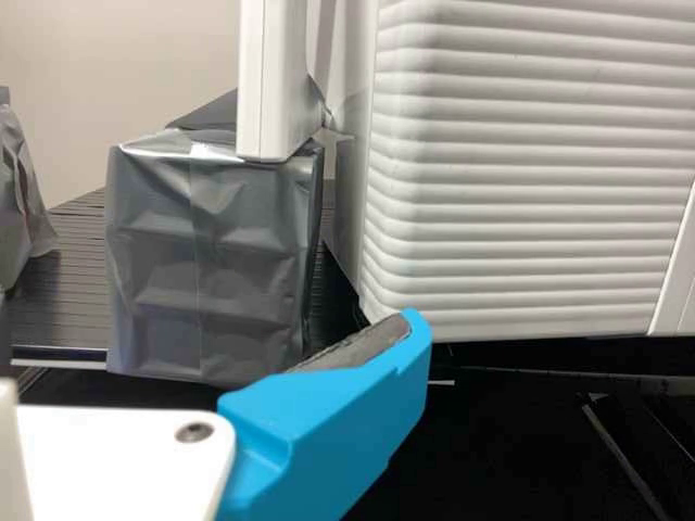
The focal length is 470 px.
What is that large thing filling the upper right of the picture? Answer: It is a white plastic-looking housing with horizontal ribs and a rounded corner.
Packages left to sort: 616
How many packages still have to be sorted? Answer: There are 616 packages left to sort.
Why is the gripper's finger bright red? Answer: It's blue, not red.
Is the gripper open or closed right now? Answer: I can't tell, because only one blue finger is clearly in view.
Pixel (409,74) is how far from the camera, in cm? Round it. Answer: 17 cm.
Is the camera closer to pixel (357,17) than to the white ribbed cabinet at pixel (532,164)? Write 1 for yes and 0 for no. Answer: 0
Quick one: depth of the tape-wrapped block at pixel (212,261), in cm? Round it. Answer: 21 cm.
